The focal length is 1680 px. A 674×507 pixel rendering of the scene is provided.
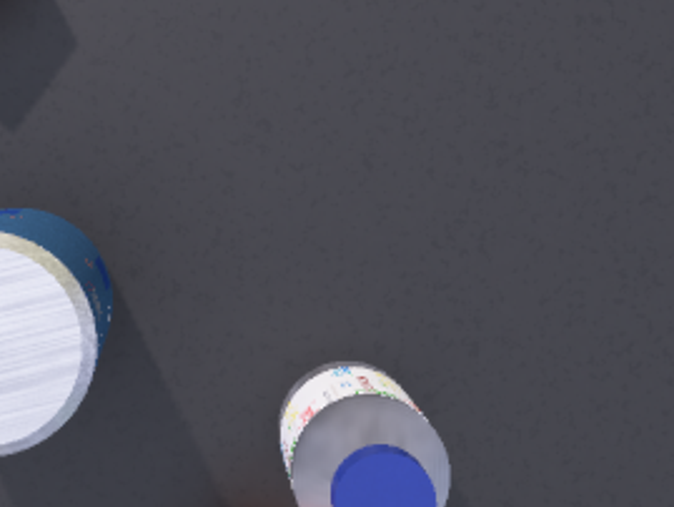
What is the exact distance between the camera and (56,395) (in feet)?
1.57

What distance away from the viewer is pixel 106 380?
1.977 ft

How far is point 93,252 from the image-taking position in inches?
22.69

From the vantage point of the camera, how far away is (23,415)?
47.9cm
